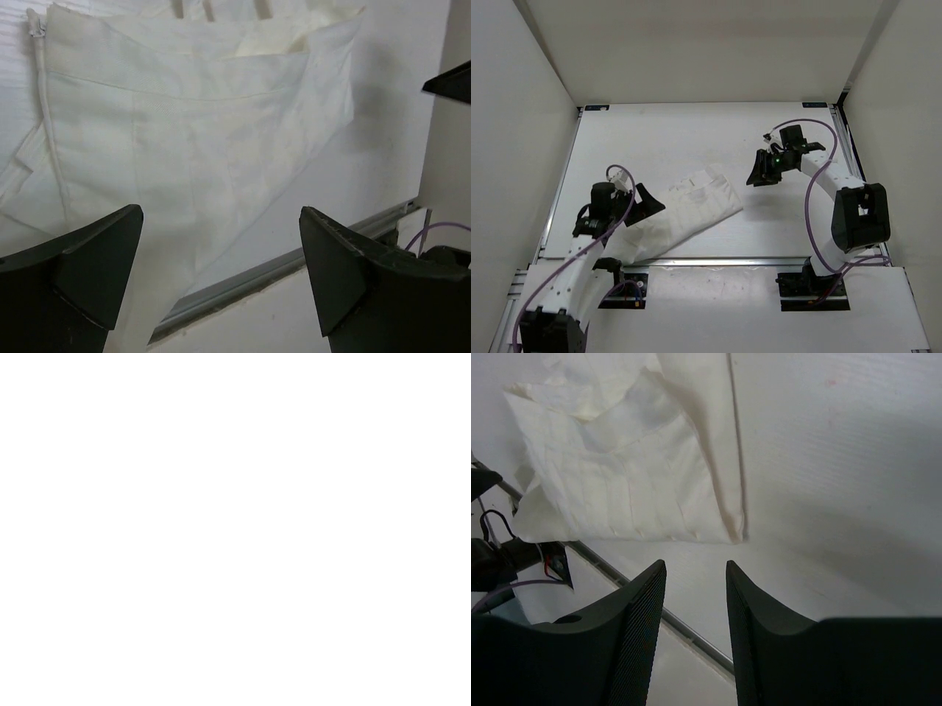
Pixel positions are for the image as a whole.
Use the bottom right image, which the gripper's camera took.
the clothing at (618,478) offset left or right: 8.2cm left.
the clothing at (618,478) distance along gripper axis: 14.2cm.
